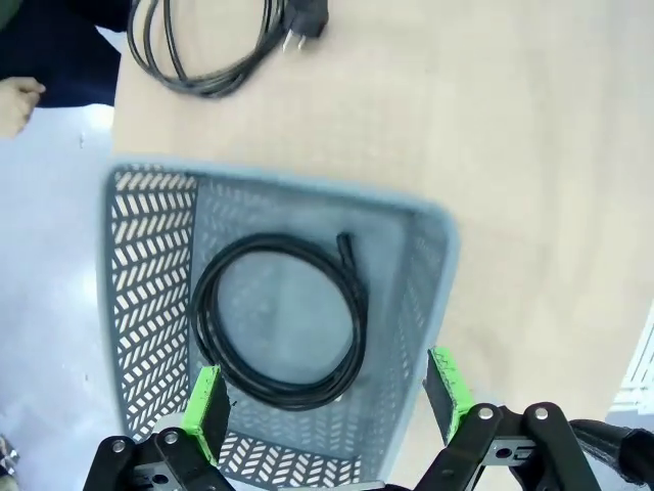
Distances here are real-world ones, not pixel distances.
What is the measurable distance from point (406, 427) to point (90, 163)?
1.398 metres

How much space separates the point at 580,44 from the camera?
9.37 inches

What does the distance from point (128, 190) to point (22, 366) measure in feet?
6.823

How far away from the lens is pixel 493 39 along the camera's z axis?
253 mm

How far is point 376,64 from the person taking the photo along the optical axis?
27.4 centimetres

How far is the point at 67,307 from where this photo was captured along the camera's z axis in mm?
1297

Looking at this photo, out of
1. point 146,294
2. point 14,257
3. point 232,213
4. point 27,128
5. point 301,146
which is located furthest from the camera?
point 14,257

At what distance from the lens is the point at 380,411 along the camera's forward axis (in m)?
0.300

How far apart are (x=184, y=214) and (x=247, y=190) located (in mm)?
61

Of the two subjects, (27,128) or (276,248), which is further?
(27,128)

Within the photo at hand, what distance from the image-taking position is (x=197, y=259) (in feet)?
1.113

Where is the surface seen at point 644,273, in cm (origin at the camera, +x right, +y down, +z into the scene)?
(31.5, 0.9, 28.1)

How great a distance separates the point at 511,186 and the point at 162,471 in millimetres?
307

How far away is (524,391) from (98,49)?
72.2cm

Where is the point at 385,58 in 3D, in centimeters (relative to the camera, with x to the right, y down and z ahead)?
(4.3, -17.0, 27.1)

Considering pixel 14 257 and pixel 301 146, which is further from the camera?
pixel 14 257

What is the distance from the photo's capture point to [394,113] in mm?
283

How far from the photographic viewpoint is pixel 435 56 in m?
0.265

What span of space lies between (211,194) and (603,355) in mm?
428

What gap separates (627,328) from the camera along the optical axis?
298mm

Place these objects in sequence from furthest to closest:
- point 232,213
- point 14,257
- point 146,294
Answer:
point 14,257, point 232,213, point 146,294

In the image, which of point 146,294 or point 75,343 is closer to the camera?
point 146,294

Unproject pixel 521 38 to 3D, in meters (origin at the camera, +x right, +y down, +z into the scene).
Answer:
(0.162, -0.195, 0.248)
